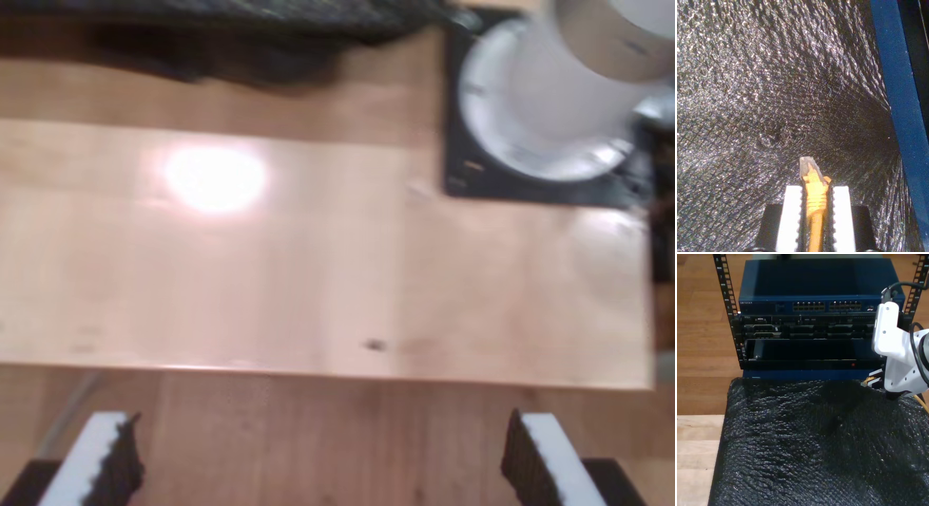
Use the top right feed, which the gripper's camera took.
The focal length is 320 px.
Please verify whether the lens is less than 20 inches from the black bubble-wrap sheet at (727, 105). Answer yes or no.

Yes.

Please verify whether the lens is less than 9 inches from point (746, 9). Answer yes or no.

No.

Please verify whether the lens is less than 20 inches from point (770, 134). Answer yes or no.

Yes.

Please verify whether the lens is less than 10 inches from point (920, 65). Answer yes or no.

No.

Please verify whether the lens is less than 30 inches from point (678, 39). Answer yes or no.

Yes.

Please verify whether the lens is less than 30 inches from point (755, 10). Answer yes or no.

Yes.

